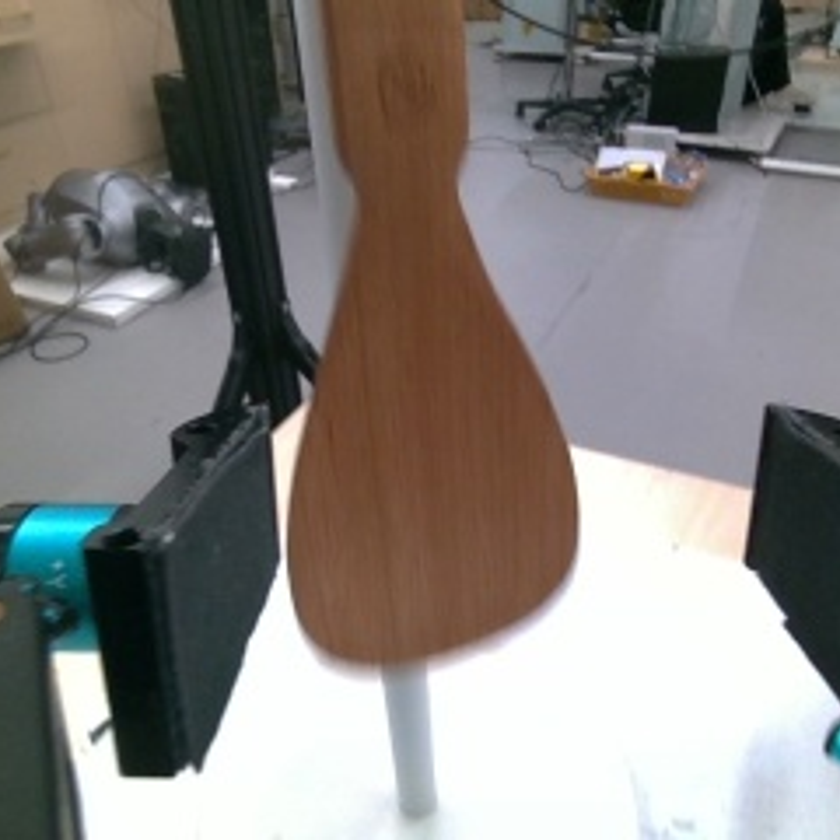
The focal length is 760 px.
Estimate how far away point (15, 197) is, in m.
2.557
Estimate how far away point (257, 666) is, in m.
0.437
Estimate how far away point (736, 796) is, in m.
0.375
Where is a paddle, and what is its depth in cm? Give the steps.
Position in the image: (432, 481)
Endpoints: (313, 406), (551, 406)
Apparent span = 551 - 313 = 238 px
True span: about 4.9 cm
Distance = focal length * true span / apparent span = 760 * 4.9 / 238 = 15.6 cm
